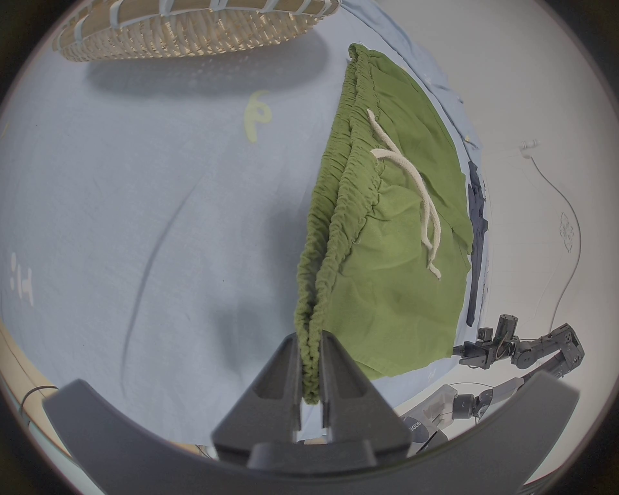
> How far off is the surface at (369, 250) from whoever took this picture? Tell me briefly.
Looks like 106 mm.
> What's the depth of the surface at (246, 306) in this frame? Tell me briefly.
Looks like 99 mm.
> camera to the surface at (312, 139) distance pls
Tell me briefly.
I'd say 125 mm.
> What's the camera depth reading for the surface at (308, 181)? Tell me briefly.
That's 123 mm.
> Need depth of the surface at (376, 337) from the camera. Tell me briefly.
It's 118 mm away.
